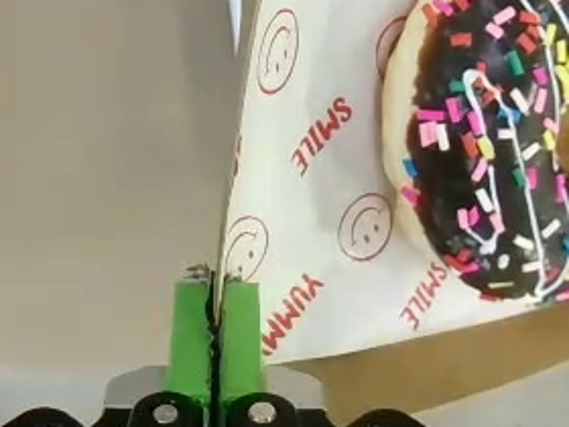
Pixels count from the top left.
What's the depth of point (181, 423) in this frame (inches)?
Somewhere near 4.0 inches.
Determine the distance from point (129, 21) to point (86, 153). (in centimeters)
It's about 10.0 centimeters.
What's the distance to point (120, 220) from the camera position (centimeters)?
It's 53.0 centimeters away.
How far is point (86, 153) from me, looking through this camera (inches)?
About 19.8 inches from the camera.
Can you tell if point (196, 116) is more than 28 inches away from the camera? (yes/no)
no
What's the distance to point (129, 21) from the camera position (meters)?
About 0.467 meters.
